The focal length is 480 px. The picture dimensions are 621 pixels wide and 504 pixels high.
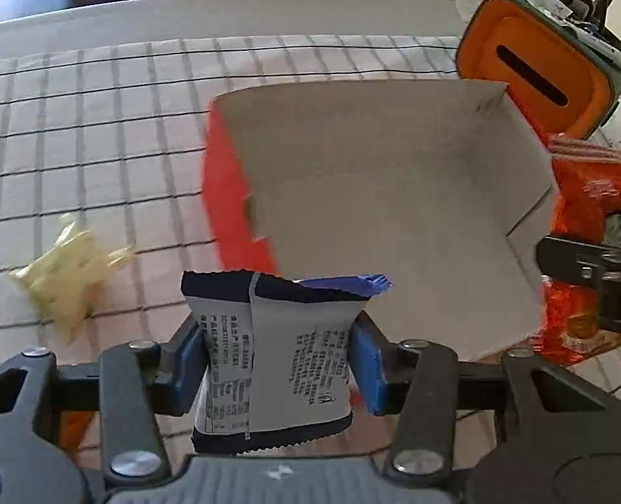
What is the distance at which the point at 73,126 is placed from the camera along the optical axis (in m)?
0.40

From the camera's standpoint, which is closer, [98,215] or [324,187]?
[98,215]

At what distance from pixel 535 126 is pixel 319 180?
7.88 inches

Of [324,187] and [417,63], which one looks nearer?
[324,187]

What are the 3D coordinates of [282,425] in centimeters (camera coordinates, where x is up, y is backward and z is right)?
(-5.3, -13.9, -0.8)

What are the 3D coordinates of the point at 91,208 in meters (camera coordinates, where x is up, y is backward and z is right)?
(0.033, -0.362, -0.177)

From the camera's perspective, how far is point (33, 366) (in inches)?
3.27

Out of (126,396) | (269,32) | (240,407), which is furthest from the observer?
(269,32)

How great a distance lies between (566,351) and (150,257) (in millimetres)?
290

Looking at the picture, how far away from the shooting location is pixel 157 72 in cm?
45.2

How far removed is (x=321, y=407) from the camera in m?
0.14

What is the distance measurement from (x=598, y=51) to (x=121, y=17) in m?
0.55

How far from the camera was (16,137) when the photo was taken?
37.6 cm

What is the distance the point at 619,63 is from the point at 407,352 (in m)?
0.51

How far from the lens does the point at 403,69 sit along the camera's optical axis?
1.795 ft

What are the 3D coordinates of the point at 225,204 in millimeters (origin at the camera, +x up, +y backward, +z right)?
(31, -315, -56)

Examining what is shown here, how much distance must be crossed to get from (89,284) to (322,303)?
0.22 metres

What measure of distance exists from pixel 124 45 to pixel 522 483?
535mm

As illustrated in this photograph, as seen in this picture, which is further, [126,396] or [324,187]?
[324,187]

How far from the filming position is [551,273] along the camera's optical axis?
0.20 m

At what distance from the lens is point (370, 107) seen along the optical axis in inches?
14.58

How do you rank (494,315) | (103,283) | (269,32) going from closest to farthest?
(103,283) → (494,315) → (269,32)

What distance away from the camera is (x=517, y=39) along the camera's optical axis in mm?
458
